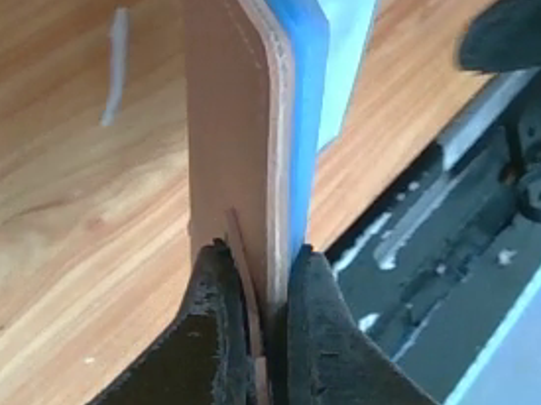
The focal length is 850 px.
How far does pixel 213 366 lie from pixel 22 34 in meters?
0.151

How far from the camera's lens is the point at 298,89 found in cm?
9.9

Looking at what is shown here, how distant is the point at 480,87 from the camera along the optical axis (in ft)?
1.295

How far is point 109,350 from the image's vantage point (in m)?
0.259

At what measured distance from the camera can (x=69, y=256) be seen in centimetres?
24.1

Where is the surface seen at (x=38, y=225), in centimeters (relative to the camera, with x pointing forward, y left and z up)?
(23.2, 6.3, -0.6)

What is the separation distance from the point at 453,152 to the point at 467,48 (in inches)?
7.97

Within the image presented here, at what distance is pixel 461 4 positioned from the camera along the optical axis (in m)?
0.370

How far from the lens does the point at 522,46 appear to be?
197 millimetres

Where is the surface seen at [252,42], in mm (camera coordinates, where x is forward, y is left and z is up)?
(103, 2, 20)

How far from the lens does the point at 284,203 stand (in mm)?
107

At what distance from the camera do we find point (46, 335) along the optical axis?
240 mm

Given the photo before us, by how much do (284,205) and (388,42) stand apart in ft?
0.790

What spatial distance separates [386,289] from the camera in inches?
14.42

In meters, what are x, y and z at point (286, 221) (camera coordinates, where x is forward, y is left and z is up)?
(0.109, -0.002, -0.002)
